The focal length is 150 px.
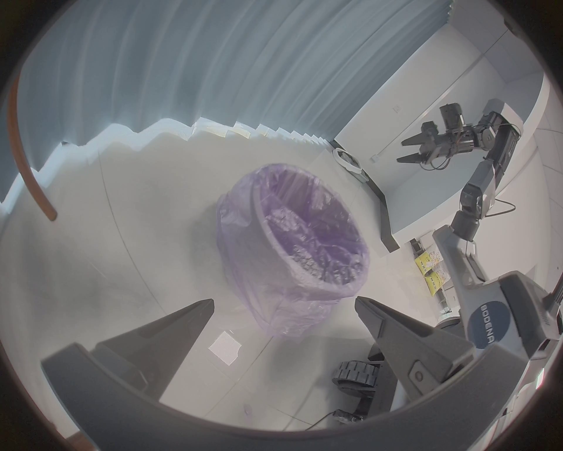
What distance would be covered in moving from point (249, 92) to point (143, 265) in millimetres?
769

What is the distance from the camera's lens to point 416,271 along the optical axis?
1.22 meters

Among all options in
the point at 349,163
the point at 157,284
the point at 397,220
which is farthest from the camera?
the point at 349,163

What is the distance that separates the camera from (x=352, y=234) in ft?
0.88

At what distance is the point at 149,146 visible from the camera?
1.299 feet

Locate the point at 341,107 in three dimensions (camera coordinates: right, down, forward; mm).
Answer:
(542, -1078, 1101)

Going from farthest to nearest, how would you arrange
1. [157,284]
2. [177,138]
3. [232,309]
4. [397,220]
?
[397,220] → [177,138] → [232,309] → [157,284]

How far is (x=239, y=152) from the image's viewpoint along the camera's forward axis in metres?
0.68

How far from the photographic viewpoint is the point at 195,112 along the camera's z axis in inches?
18.09

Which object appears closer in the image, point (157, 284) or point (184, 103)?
point (157, 284)

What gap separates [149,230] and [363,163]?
205.9cm

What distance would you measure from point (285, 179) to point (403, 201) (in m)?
1.46

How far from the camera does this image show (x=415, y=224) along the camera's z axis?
832 millimetres

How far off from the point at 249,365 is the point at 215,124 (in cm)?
89.8

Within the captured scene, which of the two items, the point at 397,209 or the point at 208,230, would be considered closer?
the point at 208,230

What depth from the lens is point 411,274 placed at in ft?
3.52

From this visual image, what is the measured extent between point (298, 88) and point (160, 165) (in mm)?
808

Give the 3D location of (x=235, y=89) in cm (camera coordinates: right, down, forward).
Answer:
(-19.9, -58.7, 50.2)

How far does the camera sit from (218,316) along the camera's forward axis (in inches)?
11.11

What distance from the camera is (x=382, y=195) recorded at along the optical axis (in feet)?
5.50

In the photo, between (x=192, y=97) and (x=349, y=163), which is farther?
(x=349, y=163)

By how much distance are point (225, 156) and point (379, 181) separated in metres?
1.82

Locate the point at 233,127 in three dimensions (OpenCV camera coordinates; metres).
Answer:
(-0.266, -0.550, 0.738)
